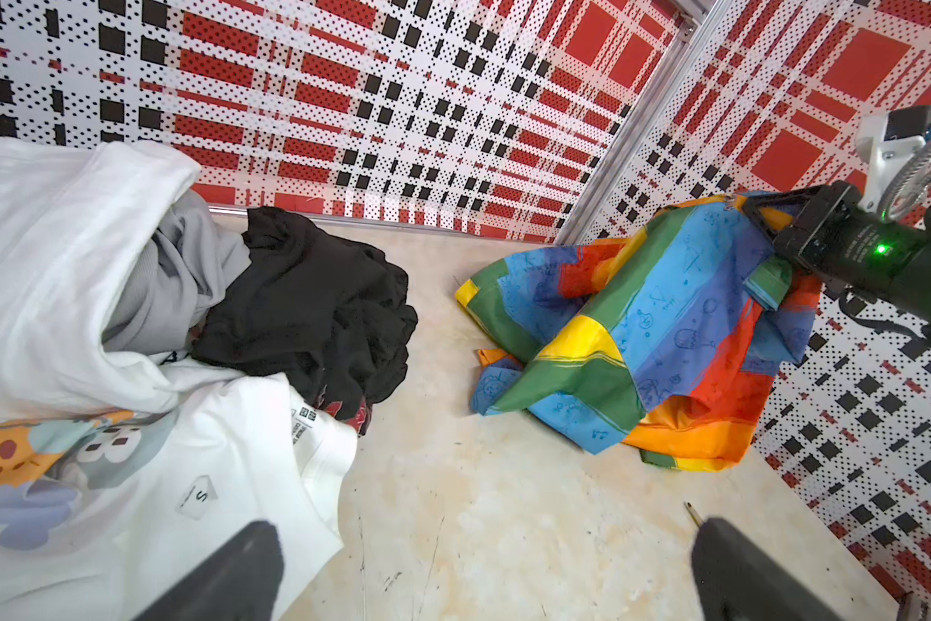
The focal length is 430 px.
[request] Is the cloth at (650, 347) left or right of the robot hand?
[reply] right
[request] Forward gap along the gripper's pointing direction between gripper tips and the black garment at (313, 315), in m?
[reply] 0.210 meters from the fingertips.
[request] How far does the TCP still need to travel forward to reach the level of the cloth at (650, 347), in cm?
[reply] 29.9 centimeters more.
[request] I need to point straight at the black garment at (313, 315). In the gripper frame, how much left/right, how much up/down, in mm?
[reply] It's 119 millimeters to the left and 60 millimeters down.
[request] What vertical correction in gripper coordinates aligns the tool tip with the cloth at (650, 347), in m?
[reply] The up/down move of the end effector in its own frame that lines it up with the cloth at (650, 347) is 0.145 meters down.
